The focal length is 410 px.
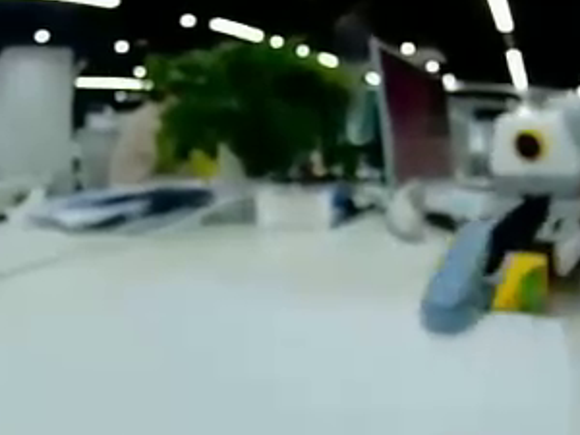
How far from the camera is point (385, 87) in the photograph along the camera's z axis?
0.575 meters

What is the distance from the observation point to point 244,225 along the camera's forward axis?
54.5 centimetres

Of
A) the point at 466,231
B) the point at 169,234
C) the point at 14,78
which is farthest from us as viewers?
the point at 14,78

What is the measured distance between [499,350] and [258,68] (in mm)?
472

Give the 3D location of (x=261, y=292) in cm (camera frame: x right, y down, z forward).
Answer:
(-2.0, 5.3, 29.1)

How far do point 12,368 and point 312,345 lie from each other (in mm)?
169

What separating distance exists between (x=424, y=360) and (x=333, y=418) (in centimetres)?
6.5

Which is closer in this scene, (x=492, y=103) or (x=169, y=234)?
(x=169, y=234)

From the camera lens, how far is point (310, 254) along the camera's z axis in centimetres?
39.9

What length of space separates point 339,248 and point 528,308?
230mm

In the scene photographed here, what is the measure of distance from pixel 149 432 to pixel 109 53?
627.5 centimetres

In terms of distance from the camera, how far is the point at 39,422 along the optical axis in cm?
13.5

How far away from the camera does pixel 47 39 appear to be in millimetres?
4386

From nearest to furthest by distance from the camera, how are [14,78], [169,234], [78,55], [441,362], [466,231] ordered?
[441,362], [466,231], [169,234], [14,78], [78,55]

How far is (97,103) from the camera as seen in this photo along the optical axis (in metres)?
5.050

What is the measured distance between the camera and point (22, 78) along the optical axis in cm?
413.7

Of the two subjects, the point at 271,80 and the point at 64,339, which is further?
the point at 271,80

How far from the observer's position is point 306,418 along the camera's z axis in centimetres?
14.7

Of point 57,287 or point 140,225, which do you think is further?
point 140,225

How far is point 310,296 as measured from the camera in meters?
0.281

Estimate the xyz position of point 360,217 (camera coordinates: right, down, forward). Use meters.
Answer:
(0.100, 0.000, 0.584)

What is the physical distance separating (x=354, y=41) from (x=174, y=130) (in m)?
1.616

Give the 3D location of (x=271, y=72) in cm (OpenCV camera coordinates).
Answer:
(-2.8, -19.6, 53.7)
